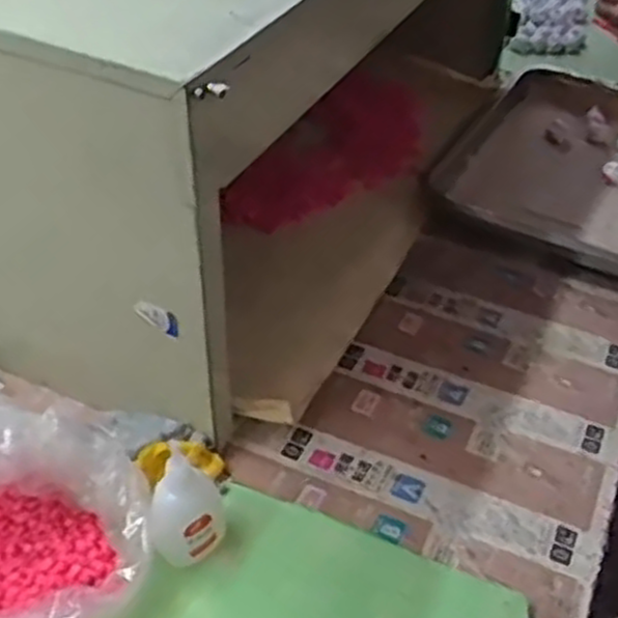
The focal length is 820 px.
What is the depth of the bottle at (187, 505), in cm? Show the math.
Endpoints: (175, 444), (171, 564)
Real size ≈ 7.0 cm
Size in the image = sqrt((175 - 171)^2 + (564 - 444)^2) = 120 px
Distance = focal length * real size / size in the image = 820 * 7.0 / 120 = 47.8 cm
